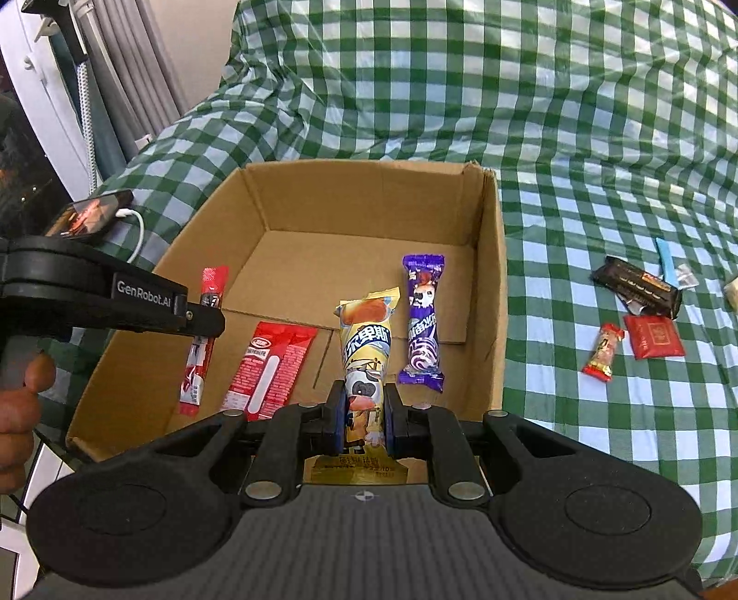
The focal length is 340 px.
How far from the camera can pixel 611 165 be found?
44.1cm

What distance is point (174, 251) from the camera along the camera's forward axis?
0.947 feet

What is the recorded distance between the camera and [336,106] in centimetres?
54.1

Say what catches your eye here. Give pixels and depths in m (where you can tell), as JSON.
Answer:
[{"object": "small red candy", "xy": [604, 353], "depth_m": 0.286}, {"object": "yellow snack pack", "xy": [367, 351], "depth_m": 0.129}, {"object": "open cardboard box", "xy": [491, 259]}, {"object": "red snack pack", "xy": [272, 369], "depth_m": 0.302}, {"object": "blue stick", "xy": [667, 261]}, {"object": "black bar", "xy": [639, 286], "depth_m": 0.307}]

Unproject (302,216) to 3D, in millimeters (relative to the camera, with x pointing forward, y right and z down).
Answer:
(408, -77, -113)

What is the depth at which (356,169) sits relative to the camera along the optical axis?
33.7cm

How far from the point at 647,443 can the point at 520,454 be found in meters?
0.296

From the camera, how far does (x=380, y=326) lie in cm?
13.6

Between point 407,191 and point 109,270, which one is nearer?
point 109,270

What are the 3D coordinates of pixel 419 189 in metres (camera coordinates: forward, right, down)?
(0.336, 0.056, -0.122)

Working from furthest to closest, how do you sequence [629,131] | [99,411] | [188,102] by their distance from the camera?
[188,102]
[629,131]
[99,411]

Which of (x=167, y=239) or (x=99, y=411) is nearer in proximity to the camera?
(x=99, y=411)

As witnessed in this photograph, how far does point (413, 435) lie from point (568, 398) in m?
0.262

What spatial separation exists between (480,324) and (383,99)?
0.462 metres

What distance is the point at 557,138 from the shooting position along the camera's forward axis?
461 mm

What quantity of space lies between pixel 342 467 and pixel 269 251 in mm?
346

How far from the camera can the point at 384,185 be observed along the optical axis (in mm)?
344

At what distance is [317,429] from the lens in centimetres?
9.3
